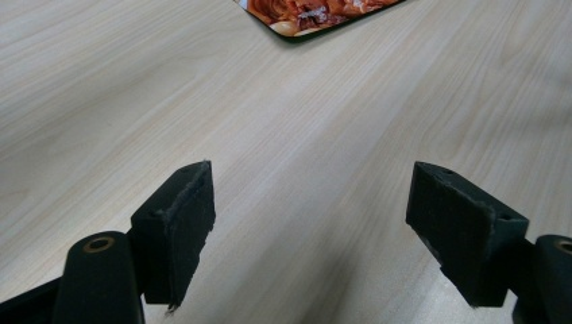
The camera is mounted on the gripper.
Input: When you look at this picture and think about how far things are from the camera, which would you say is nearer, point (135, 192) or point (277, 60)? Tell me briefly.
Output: Point (135, 192) is in front.
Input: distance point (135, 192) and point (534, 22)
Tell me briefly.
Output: ~30.7 cm
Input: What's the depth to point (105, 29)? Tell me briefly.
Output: About 22.8 cm from the camera.
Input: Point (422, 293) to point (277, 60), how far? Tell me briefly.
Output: Roughly 16.4 cm in a straight line.
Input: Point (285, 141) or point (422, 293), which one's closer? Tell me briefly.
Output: That would be point (422, 293).
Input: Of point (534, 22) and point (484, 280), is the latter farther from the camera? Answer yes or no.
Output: no
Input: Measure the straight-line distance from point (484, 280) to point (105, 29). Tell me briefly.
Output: Close to 28.1 cm.
